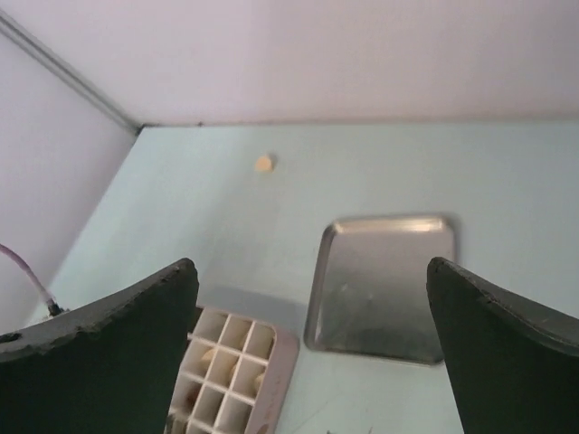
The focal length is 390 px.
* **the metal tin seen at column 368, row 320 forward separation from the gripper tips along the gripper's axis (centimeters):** 13
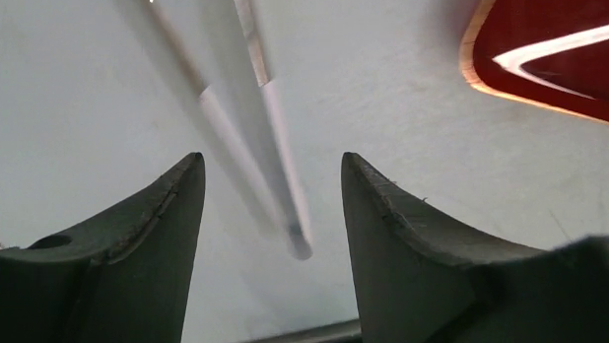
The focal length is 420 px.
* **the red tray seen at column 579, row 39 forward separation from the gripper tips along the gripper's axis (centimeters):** 11
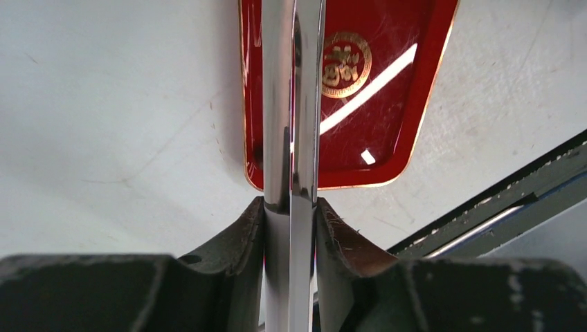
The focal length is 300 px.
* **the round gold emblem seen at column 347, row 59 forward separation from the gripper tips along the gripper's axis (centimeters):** 15
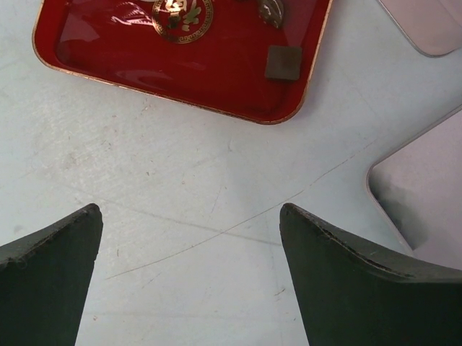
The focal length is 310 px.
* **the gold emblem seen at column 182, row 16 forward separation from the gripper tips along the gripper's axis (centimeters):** 20
